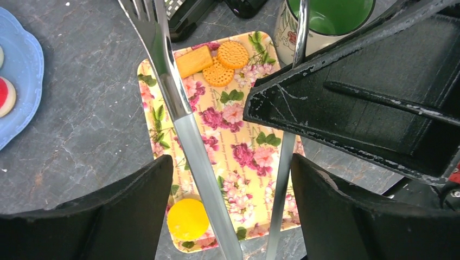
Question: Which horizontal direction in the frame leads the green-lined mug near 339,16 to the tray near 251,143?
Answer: Left

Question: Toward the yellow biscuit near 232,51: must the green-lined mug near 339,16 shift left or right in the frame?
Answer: Left

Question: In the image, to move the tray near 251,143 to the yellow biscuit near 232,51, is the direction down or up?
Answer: Up

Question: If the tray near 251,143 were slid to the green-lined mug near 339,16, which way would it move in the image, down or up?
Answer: Up

